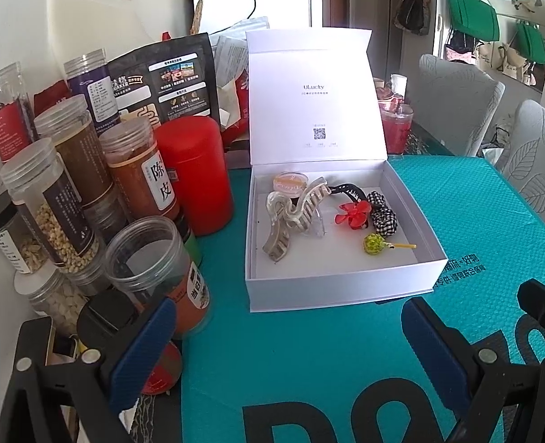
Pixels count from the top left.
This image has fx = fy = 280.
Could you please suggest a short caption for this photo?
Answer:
Open box of accessories beside jars
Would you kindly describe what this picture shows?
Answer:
An open white box holding a few small accessories sits on a teal surface with black lettering, next to a group of clear jars and a red container, with dark gripper fingers at the bottom edge.
The red flower clip @ (351, 214) and the point @ (382, 214): distance?
Answer:
1.8 inches.
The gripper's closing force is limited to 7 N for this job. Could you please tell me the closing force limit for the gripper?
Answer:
7 N
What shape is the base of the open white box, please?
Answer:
Rectangular
What's the camera depth reading for the point @ (382, 214)?
Answer:
14.2 inches.
Tell me how far into the scene the surface at (374, 284) sits, measured from the camera.
Answer:
10.7 inches.
